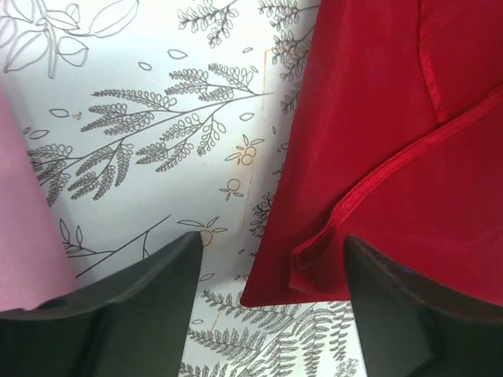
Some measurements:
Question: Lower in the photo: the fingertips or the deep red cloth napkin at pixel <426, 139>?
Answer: the fingertips

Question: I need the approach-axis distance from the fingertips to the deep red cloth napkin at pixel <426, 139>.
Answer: ~2.7 in

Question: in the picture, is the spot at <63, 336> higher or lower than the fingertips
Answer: lower

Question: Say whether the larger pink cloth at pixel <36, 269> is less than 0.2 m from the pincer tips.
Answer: yes

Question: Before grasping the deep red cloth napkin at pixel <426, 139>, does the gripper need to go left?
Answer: no

